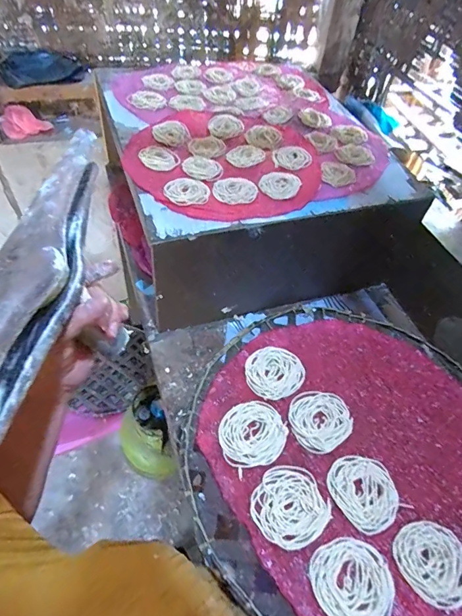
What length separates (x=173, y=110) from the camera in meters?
0.810

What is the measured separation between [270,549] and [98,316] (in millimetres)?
271

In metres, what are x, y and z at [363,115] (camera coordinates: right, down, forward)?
(0.393, -0.571, 1.167)

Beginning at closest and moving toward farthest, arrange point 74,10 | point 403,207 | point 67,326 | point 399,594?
point 67,326, point 399,594, point 403,207, point 74,10

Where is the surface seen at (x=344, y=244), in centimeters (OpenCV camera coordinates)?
(21.4, -12.0, 74.2)

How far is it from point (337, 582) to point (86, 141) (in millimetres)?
470

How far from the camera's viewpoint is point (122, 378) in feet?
4.962

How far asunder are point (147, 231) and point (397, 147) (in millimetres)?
846

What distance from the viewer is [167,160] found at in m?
0.703

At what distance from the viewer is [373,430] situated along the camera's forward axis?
0.461m

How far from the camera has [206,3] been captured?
1080 mm

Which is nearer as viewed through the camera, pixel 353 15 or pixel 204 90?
pixel 204 90

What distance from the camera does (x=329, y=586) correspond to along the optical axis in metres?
0.356

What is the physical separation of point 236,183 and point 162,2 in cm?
75.2

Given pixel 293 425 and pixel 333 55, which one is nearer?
pixel 293 425

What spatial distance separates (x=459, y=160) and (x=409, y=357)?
84.3cm

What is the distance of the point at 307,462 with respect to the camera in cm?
43.1

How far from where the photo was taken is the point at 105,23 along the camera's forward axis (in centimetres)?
106.6

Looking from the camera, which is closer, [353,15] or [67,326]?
[67,326]

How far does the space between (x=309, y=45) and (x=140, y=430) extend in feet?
4.209

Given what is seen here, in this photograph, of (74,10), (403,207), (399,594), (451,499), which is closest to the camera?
(399,594)

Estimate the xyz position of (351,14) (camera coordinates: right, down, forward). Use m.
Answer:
(0.335, -0.819, 1.099)

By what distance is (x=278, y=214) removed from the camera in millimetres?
648
